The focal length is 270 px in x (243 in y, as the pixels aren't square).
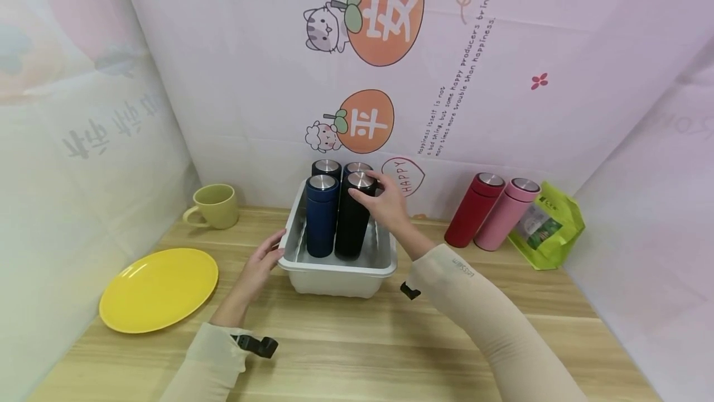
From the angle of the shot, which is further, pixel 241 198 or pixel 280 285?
pixel 241 198

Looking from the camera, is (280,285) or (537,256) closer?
(280,285)

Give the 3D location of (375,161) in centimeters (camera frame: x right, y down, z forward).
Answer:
(6.3, -10.8, 65.6)

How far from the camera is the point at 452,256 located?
1.209ft

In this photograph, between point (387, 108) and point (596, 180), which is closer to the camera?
point (387, 108)

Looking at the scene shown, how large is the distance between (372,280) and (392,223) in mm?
167

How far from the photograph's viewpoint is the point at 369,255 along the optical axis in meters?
0.65

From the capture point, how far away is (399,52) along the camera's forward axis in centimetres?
48.1

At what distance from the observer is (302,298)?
0.55 m

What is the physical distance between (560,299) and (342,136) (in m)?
0.63

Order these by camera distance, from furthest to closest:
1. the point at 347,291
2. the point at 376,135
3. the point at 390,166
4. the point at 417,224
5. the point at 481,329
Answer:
the point at 417,224, the point at 390,166, the point at 376,135, the point at 347,291, the point at 481,329

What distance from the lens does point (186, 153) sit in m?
0.65

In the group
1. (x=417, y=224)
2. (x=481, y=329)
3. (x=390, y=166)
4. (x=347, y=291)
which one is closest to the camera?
(x=481, y=329)

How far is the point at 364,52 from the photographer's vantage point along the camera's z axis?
19.06 inches

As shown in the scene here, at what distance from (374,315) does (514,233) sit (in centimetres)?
46.3

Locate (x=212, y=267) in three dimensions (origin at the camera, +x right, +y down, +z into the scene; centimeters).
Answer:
(-29.2, 15.9, 56.4)

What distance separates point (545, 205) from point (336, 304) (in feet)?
1.83

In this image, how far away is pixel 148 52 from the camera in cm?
52.2

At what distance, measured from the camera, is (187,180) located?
2.265 feet

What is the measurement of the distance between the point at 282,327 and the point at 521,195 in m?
0.57

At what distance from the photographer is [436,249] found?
384 millimetres

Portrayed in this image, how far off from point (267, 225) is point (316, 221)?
0.22 metres

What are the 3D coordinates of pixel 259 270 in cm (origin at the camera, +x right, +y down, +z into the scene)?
(-14.5, 12.4, 42.4)
